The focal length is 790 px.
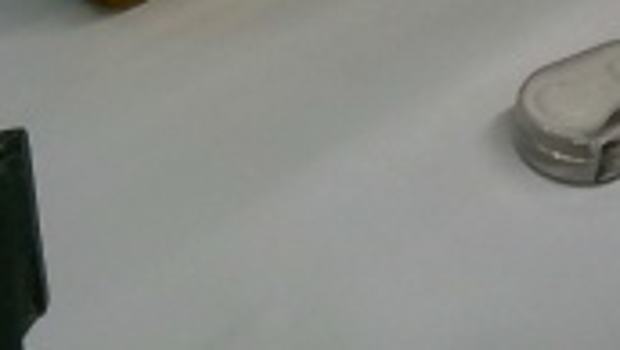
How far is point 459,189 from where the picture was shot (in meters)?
0.245

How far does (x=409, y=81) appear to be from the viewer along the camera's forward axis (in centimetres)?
28.2

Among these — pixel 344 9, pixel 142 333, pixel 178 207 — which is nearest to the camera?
pixel 142 333

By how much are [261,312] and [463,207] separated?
6.9 centimetres

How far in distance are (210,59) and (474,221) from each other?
0.125 m

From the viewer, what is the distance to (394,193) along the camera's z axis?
0.246m

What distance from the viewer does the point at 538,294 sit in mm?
215

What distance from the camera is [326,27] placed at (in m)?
0.310

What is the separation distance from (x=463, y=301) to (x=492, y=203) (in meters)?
0.037

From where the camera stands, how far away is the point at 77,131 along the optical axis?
281 millimetres

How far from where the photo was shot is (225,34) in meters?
0.312

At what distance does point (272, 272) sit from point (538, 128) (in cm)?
9.2

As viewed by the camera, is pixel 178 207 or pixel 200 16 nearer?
pixel 178 207

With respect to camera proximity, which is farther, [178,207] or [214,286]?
[178,207]

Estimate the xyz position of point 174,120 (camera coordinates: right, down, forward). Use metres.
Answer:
(-0.047, -0.019, 0.279)

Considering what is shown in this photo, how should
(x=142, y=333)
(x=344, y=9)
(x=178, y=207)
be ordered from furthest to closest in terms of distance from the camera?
(x=344, y=9), (x=178, y=207), (x=142, y=333)

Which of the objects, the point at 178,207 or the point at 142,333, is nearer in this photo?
the point at 142,333

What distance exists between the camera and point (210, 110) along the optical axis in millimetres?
281

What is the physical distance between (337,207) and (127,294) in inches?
2.63

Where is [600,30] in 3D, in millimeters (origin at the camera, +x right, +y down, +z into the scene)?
(111, -55, 291)

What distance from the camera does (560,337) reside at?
0.205 m

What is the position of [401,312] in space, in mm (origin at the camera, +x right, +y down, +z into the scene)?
(26, 37, 216)

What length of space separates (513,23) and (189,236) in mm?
151
